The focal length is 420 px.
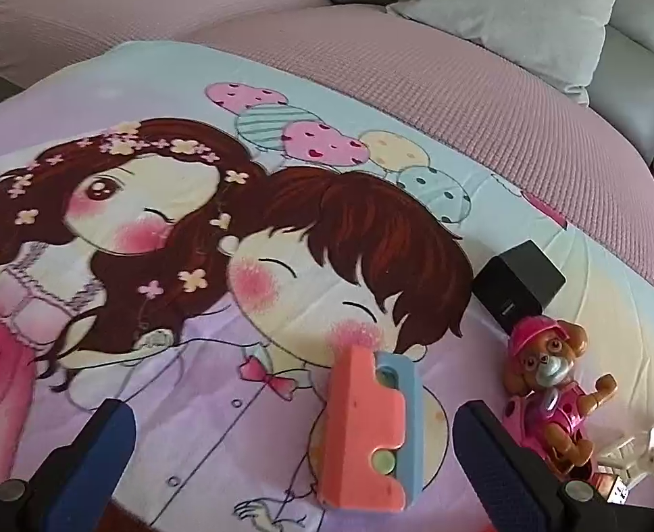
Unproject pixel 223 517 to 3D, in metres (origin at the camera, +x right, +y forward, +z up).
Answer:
(-0.037, 0.131, -0.094)

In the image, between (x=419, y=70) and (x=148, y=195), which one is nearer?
(x=148, y=195)

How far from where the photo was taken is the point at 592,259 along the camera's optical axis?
0.299 meters

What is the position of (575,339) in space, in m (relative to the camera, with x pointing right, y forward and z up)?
(0.124, 0.178, -0.034)

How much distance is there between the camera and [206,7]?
55.9 centimetres

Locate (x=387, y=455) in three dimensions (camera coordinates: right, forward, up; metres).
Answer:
(0.025, 0.148, -0.073)

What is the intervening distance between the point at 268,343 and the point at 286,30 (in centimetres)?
46.5

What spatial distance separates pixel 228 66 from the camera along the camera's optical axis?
35.8 centimetres

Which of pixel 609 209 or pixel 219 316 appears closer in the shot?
pixel 219 316

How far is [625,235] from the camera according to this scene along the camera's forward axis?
36.9 centimetres

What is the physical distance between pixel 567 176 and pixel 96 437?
47.4cm

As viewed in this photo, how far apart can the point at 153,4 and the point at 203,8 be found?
0.086 meters

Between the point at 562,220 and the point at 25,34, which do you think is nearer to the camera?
the point at 562,220

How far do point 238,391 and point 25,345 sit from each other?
0.333 feet

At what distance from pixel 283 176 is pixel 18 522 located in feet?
0.759

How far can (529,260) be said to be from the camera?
0.229 meters

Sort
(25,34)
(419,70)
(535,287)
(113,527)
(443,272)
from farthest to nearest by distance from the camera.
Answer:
(25,34), (419,70), (443,272), (535,287), (113,527)

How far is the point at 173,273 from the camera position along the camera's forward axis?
0.193 meters

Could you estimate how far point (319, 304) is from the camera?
203 millimetres

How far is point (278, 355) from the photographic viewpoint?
0.598ft

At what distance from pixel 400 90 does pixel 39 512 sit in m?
0.465

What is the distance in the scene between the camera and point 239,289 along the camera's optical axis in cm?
19.7

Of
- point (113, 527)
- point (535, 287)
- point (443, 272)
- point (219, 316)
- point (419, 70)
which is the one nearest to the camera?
point (113, 527)
